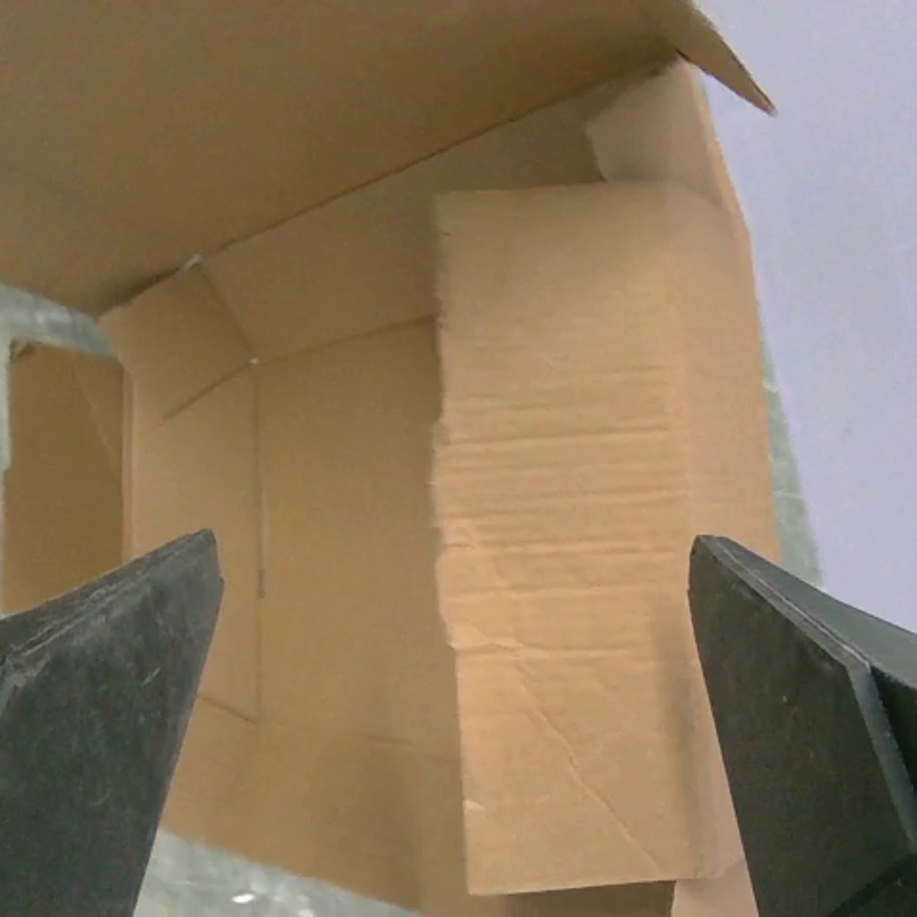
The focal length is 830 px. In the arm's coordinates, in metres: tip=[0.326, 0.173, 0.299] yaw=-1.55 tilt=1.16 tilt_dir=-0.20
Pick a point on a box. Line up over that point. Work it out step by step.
Box: at (377, 209)
Going straight down, the gripper lands at: (201, 614)
Gap right in the picture ≈ 0.032 m
Gap up in the picture ≈ 0.152 m
Picture right, in the arm's axes = (cos(yaw), sin(yaw)) = (cos(-1.55), sin(-1.55)) = (0.021, -1.000)
Picture up, in the arm's axes = (-sin(yaw), cos(yaw)) = (1.000, 0.021)
Move = gap right × picture right + gap up × picture up = 0.032 × (0.021, -1.000) + 0.152 × (1.000, 0.021) = (0.153, -0.029) m
Target = tip + move = (0.326, 0.173) + (0.153, -0.029) = (0.479, 0.144) m
Length of the move = √(0.153² + (-0.029)²) = 0.156 m
Lined up before the move (within 0.02 m)? 0.156 ≥ 0.02, so no
